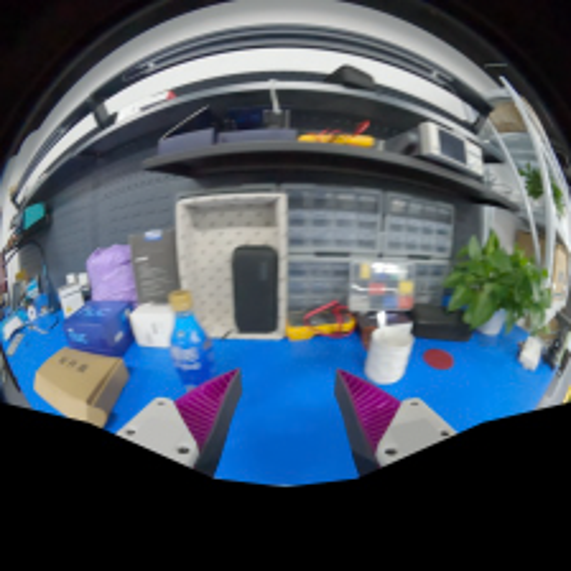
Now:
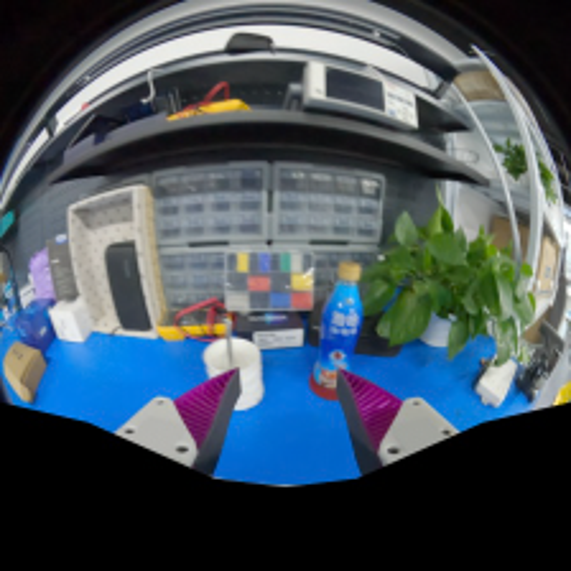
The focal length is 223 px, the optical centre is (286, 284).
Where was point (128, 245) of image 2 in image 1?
[265, 249]
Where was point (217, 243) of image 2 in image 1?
[340, 254]
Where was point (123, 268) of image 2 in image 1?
[259, 271]
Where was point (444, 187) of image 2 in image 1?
[484, 210]
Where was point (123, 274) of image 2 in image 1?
[258, 276]
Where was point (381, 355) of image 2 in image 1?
[460, 341]
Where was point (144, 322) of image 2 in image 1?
[269, 324]
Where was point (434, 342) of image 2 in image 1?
[488, 331]
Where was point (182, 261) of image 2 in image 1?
[306, 268]
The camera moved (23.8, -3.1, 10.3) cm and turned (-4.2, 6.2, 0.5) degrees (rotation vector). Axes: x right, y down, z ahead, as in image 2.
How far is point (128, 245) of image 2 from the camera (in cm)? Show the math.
Match in image 1: (265, 249)
Lens distortion: too large to triangulate
Estimated depth ~ 37.8 cm
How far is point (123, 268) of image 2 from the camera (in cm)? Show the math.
Match in image 1: (259, 271)
Lens distortion: too large to triangulate
Estimated depth ~ 38.6 cm
